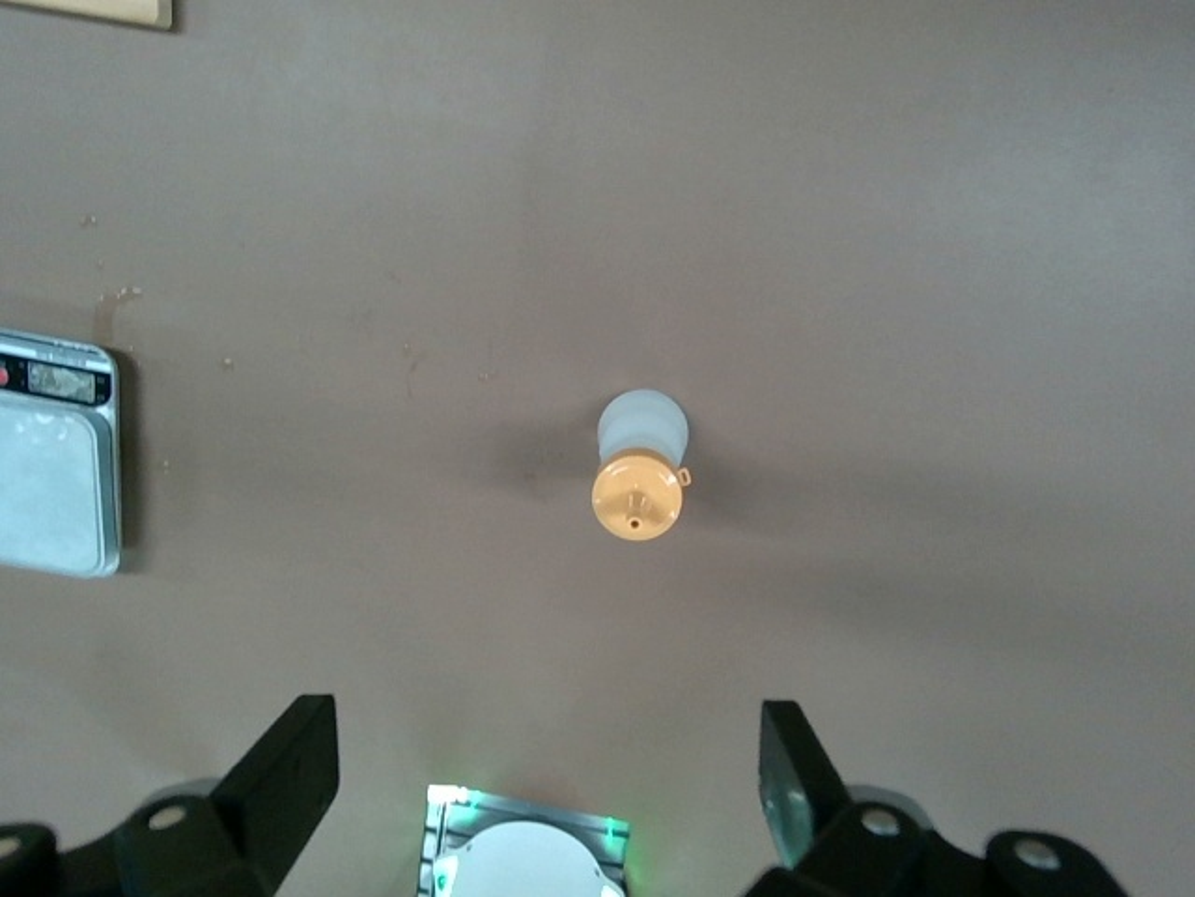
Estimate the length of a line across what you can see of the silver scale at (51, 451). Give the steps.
Physical size ≈ 19.7 cm
Edge pixels: (60, 339), (60, 572)
Size in pixels = 572 − 339 = 233 px
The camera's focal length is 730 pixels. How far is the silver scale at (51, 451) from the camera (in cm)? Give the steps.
Depth = focal length × physical size / size in pixels = 730 × 19.7 / 233 = 61.7 cm
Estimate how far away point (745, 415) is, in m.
0.565
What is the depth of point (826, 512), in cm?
58.2
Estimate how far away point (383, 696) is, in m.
0.663
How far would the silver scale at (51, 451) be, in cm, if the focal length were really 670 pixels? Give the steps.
Depth = focal length × physical size / size in pixels = 670 × 19.7 / 233 = 56.6 cm
